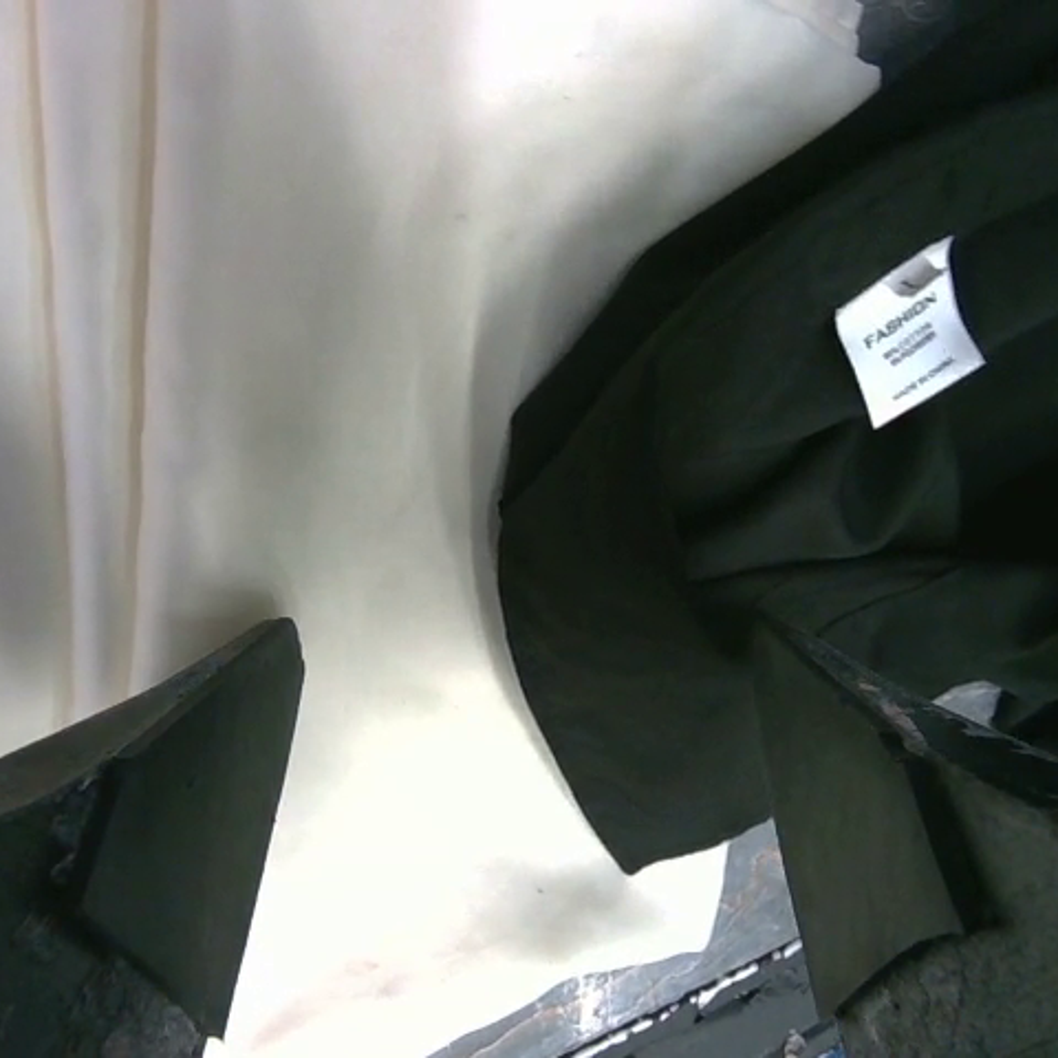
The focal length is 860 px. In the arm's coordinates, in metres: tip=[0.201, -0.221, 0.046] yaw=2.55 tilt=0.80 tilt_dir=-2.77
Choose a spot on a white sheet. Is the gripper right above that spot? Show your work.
White sheet: at (199, 287)
Where the gripper would land: (461, 601)
Error right in the image ≈ -0.045 m
Error up in the image ≈ 0.059 m
Image right, in the arm's axes = (cos(yaw), sin(yaw)) = (cos(2.55), sin(2.55)) = (-0.830, 0.558)
Image up, in the arm's axes = (-sin(yaw), cos(yaw)) = (-0.558, -0.830)
Move = error right × image right + error up × image up = -0.045 × (-0.830, 0.558) + 0.059 × (-0.558, -0.830) = (0.004, -0.074) m
Target = tip + move = (0.201, -0.221) + (0.004, -0.074) = (0.205, -0.295) m
Length of the move = √(0.004² + (-0.074)²) = 0.074 m
Lined up (within 0.02 m)? 0.074 ≥ 0.02, so no
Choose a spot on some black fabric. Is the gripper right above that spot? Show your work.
Black fabric: at (1021, 538)
Where the gripper would land: (461, 601)
Error right in the image ≈ 0.146 m
Error up in the image ≈ -0.002 m
Image right, in the arm's axes = (cos(yaw), sin(yaw)) = (cos(2.55), sin(2.55)) = (-0.830, 0.558)
Image up, in the arm's axes = (-sin(yaw), cos(yaw)) = (-0.558, -0.830)
Move = error right × image right + error up × image up = 0.146 × (-0.830, 0.558) + (-0.002) × (-0.558, -0.830) = (-0.120, 0.083) m
Target = tip + move = (0.201, -0.221) + (-0.120, 0.083) = (0.081, -0.138) m
Length of the move = √((-0.120)² + 0.083²) = 0.146 m
Lined up (within 0.02 m)? 0.146 ≥ 0.02, so no
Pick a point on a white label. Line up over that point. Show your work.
White label: at (904, 336)
Where the gripper would land: (461, 601)
Error right in the image ≈ 0.097 m
Error up in the image ≈ 0.049 m
Image right, in the arm's axes = (cos(yaw), sin(yaw)) = (cos(2.55), sin(2.55)) = (-0.830, 0.558)
Image up, in the arm's axes = (-sin(yaw), cos(yaw)) = (-0.558, -0.830)
Move = error right × image right + error up × image up = 0.097 × (-0.830, 0.558) + 0.049 × (-0.558, -0.830) = (-0.108, 0.013) m
Target = tip + move = (0.201, -0.221) + (-0.108, 0.013) = (0.093, -0.208) m
Length of the move = √((-0.108)² + 0.013²) = 0.109 m
Lined up to begin with (within 0.02 m)? 0.109 ≥ 0.02, so no
